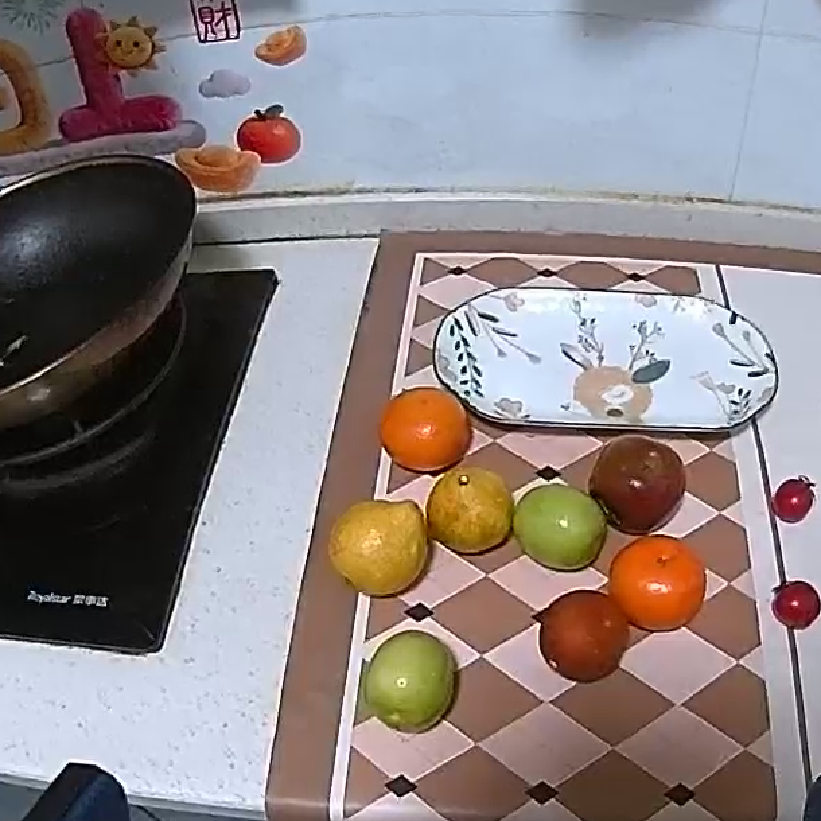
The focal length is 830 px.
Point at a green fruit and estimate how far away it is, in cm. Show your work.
Position in the image: (411, 679)
Opposite edges: (393, 730), (426, 631)
Span in the image = √((426 - 393)² + (730 - 631)²) = 104 px
Actual span ≈ 6.1 cm
Depth = focal length · actual span / span in the image = 830 · 6.1 / 104 = 48.7 cm
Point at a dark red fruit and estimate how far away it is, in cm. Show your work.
Position in the image: (635, 483)
Opposite edges: (611, 442), (666, 520)
Span in the image = √((666 - 611)² + (520 - 442)²) = 95 px
Actual span ≈ 6.5 cm
Depth = focal length · actual span / span in the image = 830 · 6.5 / 95 = 56.8 cm
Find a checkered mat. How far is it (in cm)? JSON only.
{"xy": [552, 759], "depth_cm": 48.5}
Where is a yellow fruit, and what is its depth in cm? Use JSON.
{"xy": [380, 547], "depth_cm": 51.7}
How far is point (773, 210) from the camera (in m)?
0.738
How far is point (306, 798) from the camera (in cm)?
47.5
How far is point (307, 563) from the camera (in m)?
0.570
